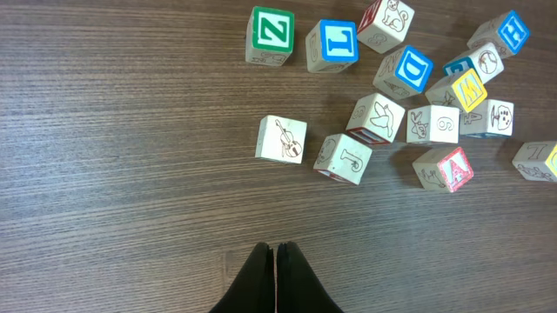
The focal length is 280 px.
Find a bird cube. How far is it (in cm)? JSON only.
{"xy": [343, 157], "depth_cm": 21.1}
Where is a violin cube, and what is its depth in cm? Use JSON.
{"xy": [534, 161], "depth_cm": 27.2}
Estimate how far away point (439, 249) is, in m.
0.271
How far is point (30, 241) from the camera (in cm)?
18.9
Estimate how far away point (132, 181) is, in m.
0.205
